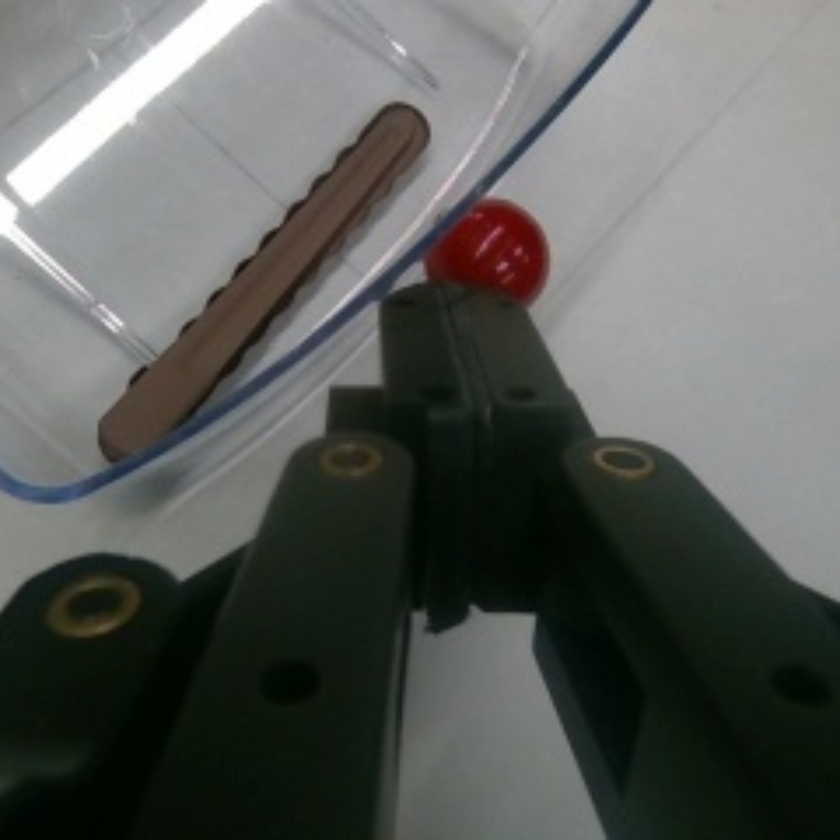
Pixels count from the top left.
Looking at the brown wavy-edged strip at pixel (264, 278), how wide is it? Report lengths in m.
0.010 m
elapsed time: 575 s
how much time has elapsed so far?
575 seconds have elapsed.
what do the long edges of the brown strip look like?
they're wavy, with a row of scalloped bumps and dark outlines.
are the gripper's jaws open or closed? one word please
closed
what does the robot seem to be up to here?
it seems to be handling or reaching for a red ball next to a clear container.
